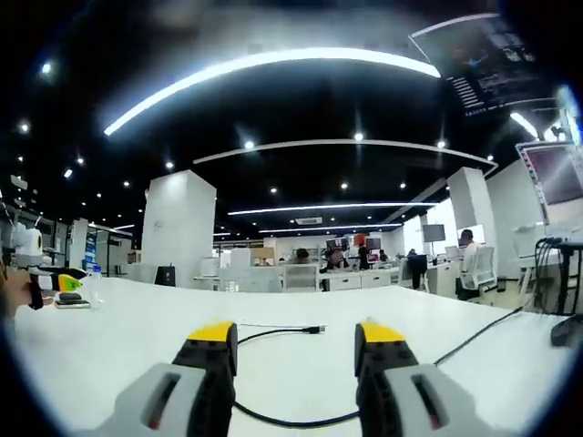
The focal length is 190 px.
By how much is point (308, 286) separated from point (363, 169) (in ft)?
9.148

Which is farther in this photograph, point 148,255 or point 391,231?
point 391,231

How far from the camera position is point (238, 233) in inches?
204.55

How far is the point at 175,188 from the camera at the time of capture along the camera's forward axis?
8.960ft

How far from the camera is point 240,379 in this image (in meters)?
0.211

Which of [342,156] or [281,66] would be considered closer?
[281,66]

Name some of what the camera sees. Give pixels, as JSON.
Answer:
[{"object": "thin black data cable", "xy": [314, 330]}]

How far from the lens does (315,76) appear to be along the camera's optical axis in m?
1.746

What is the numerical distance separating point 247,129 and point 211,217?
179.8 centimetres

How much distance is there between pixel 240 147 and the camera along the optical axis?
3.062 m

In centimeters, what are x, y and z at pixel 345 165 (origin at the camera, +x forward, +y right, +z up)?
(369.9, 104.9, 132.1)

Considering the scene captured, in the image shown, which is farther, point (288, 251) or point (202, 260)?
point (288, 251)

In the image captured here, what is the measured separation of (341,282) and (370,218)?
11.420 ft

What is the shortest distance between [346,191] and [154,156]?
4522 mm

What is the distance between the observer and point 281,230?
5.290 metres

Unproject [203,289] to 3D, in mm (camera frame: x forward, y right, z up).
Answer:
(2997, -1584, -1037)

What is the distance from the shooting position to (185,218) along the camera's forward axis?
106.85 inches

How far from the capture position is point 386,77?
159.6cm
